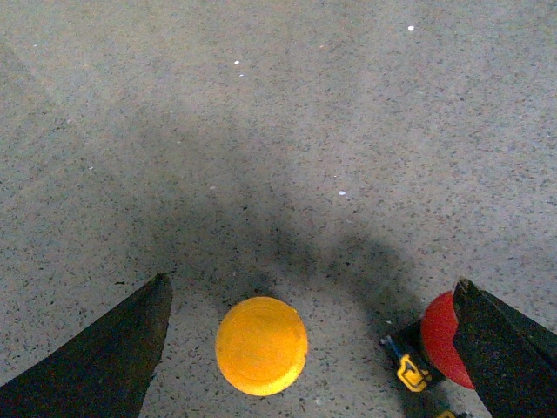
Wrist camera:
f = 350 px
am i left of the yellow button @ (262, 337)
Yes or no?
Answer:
no
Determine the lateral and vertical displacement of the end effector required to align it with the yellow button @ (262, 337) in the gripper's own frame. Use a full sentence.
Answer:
The sideways and vertical offset from the gripper's axis to the yellow button @ (262, 337) is 15 mm left and 42 mm down.
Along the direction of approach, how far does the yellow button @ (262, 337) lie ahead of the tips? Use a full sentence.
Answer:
The fingertips would draw level with the yellow button @ (262, 337) after a forward move of 17 mm.
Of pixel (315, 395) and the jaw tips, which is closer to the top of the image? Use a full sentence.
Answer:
The jaw tips are closer to the top edge than pixel (315, 395).
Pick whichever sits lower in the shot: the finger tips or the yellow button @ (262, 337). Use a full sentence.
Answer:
In the shot, the yellow button @ (262, 337) appears lower than the finger tips.
